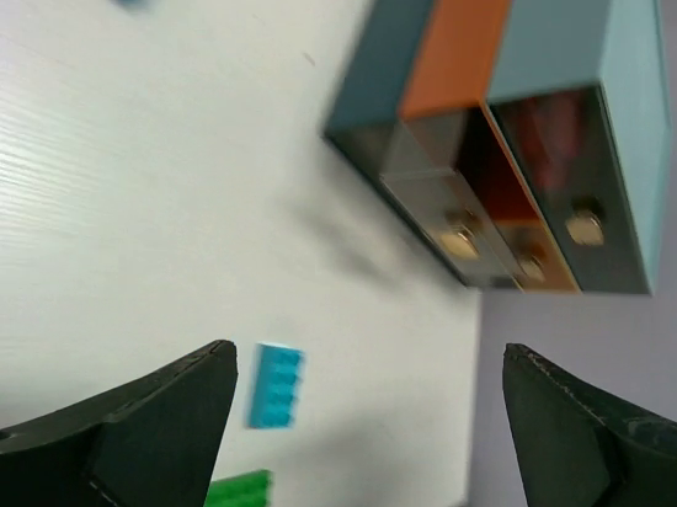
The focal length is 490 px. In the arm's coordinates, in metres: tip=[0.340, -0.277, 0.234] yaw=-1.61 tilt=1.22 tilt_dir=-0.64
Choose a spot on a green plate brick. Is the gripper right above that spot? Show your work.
Green plate brick: at (236, 497)
Where the gripper would land: (56, 328)
Error right in the picture ≈ 0.119 m
Error up in the picture ≈ -0.134 m
Picture right, in the arm's axes = (cos(yaw), sin(yaw)) = (cos(-1.61), sin(-1.61)) = (-0.039, -0.999)
Picture up, in the arm's axes = (-sin(yaw), cos(yaw)) = (0.999, -0.039)
Move = error right · picture right + error up · picture up = 0.119 · (-0.039, -0.999) + (-0.134) · (0.999, -0.039) = (-0.139, -0.114) m
Goal = tip + move = (0.340, -0.277) + (-0.139, -0.114) = (0.201, -0.391) m
Distance to move = √((-0.139)² + (-0.114)²) = 0.180 m
Lined up (within 0.02 m)? 0.180 ≥ 0.02, so no
